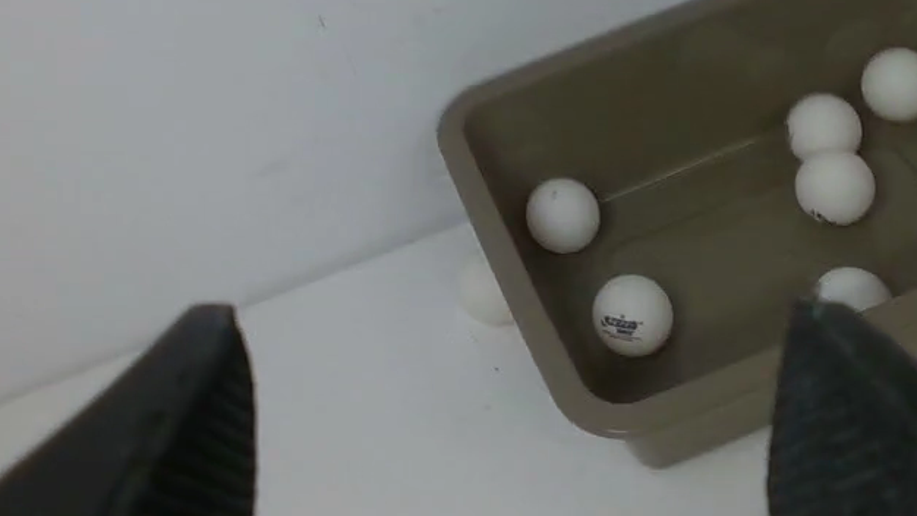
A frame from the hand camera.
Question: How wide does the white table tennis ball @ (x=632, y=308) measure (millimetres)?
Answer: 38 mm

